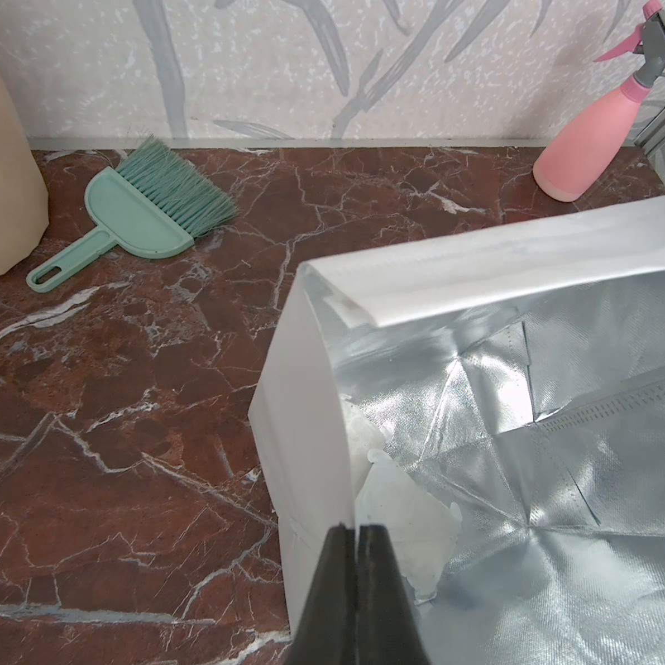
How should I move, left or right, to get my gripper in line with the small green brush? left
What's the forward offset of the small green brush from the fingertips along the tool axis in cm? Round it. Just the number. 35
